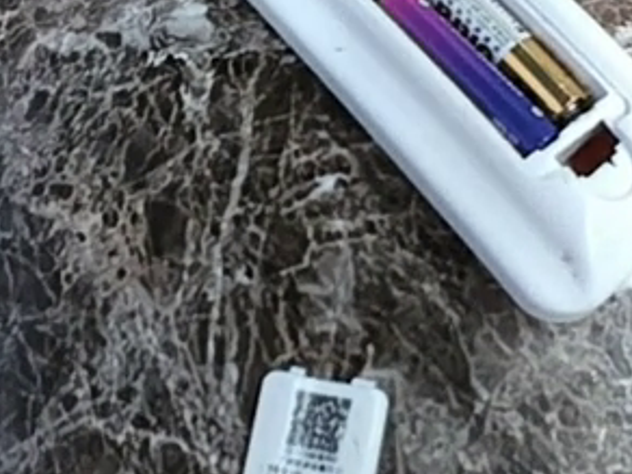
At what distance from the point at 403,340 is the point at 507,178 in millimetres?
37

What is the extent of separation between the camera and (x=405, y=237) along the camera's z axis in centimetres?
14.4

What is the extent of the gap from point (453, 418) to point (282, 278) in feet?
0.14

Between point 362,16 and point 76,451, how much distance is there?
102mm

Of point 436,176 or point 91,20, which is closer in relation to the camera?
point 436,176

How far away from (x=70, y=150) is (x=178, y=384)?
0.06 meters

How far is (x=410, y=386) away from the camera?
137mm

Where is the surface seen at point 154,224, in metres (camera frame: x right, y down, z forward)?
(-0.033, -0.003, 0.151)

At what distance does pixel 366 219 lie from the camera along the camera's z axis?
146 millimetres

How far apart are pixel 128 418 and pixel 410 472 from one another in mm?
56

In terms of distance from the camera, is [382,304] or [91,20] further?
[91,20]

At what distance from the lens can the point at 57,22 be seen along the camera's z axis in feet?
0.55

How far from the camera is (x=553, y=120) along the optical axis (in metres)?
0.13

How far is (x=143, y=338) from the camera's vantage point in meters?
0.14

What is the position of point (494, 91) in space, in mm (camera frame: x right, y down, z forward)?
(32, -26, 129)

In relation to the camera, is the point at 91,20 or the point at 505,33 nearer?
the point at 505,33

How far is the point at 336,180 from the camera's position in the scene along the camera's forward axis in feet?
0.49

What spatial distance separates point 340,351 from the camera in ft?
0.46

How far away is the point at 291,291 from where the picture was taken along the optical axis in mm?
144

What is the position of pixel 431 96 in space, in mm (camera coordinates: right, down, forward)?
(21, -25, 130)

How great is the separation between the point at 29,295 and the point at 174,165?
0.04m
